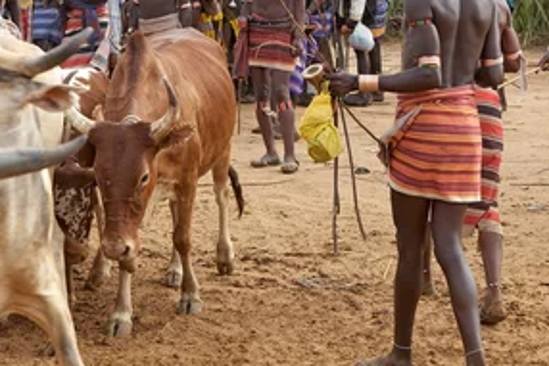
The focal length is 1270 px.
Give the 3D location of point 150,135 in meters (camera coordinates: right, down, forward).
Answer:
(-0.63, -0.24, 6.44)

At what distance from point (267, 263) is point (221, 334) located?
154 centimetres

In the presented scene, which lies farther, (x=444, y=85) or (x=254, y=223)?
(x=254, y=223)

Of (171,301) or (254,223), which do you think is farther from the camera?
(254,223)

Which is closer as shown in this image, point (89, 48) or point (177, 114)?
point (177, 114)

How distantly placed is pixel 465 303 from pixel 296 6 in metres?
6.68

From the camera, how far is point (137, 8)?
12.3 m

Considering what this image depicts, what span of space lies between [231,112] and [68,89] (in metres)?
3.25

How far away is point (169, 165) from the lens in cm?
719

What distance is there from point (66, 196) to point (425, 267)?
7.12 ft

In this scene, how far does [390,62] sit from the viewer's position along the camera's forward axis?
772 inches

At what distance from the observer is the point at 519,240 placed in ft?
30.1

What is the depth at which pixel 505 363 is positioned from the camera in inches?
254

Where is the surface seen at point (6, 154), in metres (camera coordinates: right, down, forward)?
(-0.75, -0.08, 3.55)

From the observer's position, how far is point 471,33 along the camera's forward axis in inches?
234

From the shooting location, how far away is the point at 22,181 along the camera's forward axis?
16.9 ft

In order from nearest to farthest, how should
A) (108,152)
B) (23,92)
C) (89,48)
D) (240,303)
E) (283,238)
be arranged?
(23,92)
(108,152)
(240,303)
(283,238)
(89,48)

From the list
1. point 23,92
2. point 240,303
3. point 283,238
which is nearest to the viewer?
point 23,92

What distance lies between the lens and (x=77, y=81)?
7539 millimetres

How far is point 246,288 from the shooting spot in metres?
8.00

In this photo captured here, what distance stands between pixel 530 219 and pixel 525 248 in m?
0.98

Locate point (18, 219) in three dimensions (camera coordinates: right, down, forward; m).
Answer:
(-1.03, 0.15, 5.11)

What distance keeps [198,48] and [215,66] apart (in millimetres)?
165
